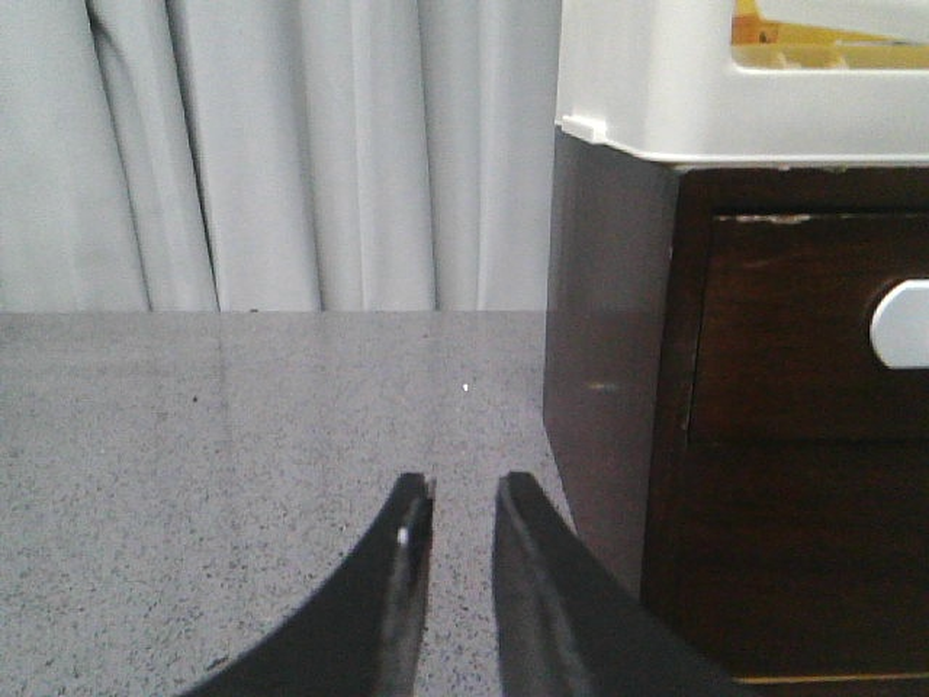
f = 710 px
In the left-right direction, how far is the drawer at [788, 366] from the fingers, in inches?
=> 4.4 inches to the right to line up with the drawer at [788, 366].
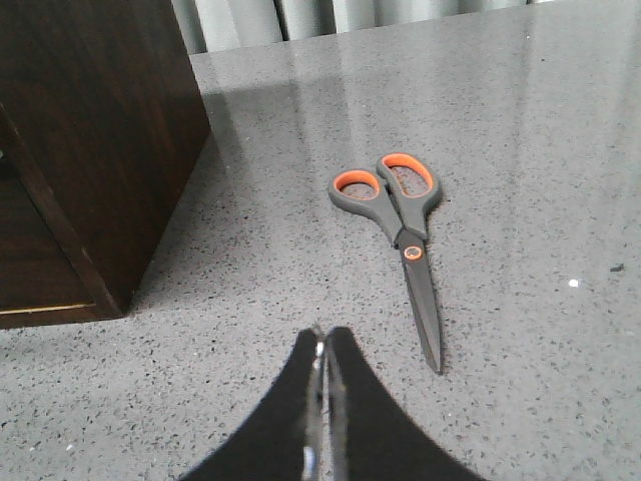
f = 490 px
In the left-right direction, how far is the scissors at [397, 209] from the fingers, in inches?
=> 2.1 inches to the right to line up with the scissors at [397, 209].
